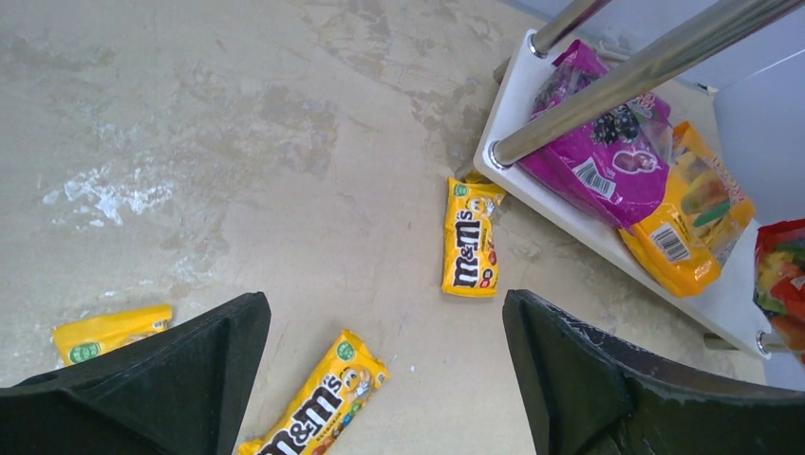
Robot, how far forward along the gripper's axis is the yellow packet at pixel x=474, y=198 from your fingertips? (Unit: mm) About 222mm.
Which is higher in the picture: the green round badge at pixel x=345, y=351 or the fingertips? The fingertips.
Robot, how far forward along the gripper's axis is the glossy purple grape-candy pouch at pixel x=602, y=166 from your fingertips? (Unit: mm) About 223mm.
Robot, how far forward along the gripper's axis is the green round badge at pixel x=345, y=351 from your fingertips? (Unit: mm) About 69mm.
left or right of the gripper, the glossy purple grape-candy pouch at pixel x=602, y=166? Right.
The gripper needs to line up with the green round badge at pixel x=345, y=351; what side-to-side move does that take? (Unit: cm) 4.3cm to the left.
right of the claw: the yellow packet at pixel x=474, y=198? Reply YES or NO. YES.
